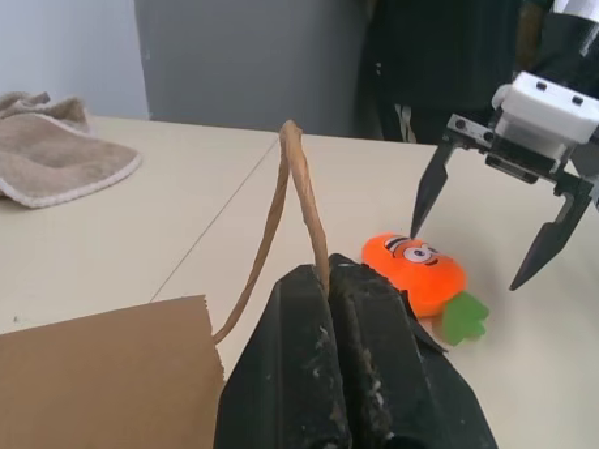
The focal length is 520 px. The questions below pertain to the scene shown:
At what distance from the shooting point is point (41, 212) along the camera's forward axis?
1.706 feet

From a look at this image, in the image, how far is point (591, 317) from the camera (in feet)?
1.239

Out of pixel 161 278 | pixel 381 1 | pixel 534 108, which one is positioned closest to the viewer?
pixel 534 108

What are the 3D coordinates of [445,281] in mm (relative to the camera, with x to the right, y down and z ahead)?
(105, 41, 372)

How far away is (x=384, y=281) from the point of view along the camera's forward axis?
79mm

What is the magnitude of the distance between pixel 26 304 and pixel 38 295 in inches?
0.48

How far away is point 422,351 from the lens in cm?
6.7

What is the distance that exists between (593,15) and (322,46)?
0.686m

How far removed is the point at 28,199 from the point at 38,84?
30.6cm

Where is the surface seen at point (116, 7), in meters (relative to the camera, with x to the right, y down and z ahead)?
(-0.315, -0.375, 0.880)

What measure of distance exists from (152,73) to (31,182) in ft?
1.657

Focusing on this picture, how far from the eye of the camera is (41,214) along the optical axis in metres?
0.517

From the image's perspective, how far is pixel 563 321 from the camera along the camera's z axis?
374mm

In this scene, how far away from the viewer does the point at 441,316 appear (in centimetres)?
36.9

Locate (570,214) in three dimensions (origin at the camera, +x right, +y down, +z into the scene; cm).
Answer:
(16.4, -0.6, 31.3)

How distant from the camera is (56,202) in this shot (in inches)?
21.02

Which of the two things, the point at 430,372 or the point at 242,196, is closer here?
the point at 430,372

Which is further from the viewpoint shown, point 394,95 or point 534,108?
point 394,95

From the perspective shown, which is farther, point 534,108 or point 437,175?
point 437,175

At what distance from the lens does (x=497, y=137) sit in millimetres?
318

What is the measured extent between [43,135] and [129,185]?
0.459ft

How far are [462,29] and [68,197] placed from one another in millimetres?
719

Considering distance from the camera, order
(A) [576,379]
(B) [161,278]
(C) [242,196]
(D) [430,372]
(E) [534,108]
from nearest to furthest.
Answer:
(D) [430,372] → (E) [534,108] → (A) [576,379] → (B) [161,278] → (C) [242,196]
